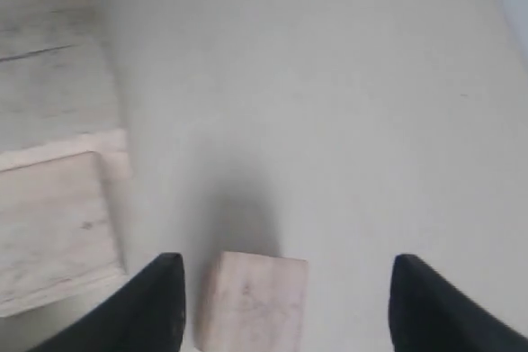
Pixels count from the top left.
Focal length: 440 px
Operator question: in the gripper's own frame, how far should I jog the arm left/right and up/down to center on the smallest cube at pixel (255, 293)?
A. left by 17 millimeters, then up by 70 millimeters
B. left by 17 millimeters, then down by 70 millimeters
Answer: B
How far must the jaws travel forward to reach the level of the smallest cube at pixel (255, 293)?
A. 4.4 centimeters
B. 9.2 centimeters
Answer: B
